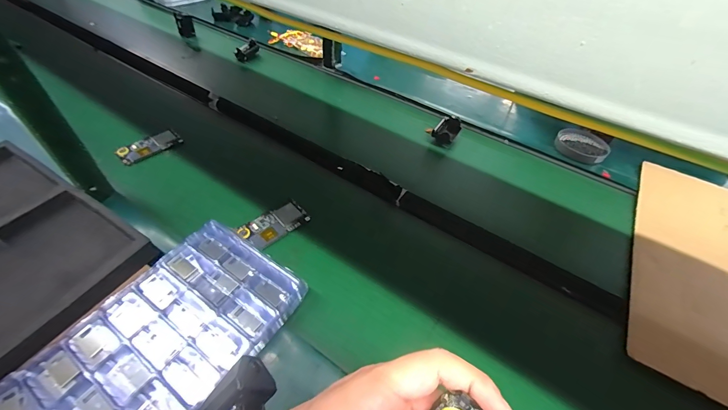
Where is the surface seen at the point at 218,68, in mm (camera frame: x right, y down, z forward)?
(-446, -416, 995)

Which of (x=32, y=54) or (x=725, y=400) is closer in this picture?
(x=725, y=400)

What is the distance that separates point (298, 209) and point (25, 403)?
416mm

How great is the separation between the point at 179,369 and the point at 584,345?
1.817 ft

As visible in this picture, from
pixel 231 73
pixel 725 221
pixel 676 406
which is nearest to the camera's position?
pixel 676 406

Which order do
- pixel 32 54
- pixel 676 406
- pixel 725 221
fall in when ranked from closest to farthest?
pixel 676 406 → pixel 32 54 → pixel 725 221

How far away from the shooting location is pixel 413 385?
0.572 feet

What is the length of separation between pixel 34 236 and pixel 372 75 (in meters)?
0.840

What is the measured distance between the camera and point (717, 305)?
517 mm

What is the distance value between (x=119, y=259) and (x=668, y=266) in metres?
0.888

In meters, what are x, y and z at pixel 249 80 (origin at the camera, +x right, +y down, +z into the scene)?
(-0.354, -0.387, 1.011)

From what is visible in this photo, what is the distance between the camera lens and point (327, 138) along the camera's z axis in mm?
1093

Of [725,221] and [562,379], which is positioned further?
[725,221]

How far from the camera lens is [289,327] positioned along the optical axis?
464mm

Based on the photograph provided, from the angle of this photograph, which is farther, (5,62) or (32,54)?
(32,54)

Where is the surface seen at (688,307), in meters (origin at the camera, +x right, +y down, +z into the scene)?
(0.510, 0.161, 0.512)

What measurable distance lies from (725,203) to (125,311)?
3.664ft

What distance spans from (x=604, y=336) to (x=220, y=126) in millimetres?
910

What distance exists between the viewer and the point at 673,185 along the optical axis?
705mm

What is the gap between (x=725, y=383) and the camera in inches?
17.08

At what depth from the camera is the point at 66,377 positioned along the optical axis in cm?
39.5

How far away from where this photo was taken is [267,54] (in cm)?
101.6

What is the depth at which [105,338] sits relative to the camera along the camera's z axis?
428 millimetres
